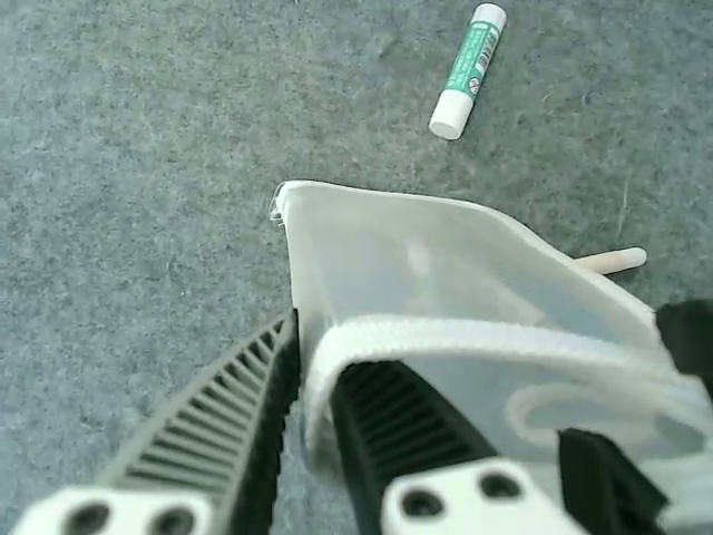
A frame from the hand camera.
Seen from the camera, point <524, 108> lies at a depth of 11 in.
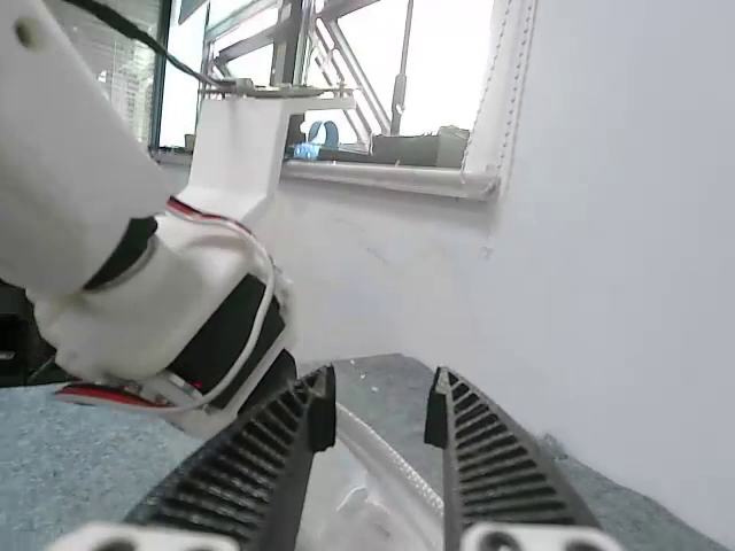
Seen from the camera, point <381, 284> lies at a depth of 31 in.
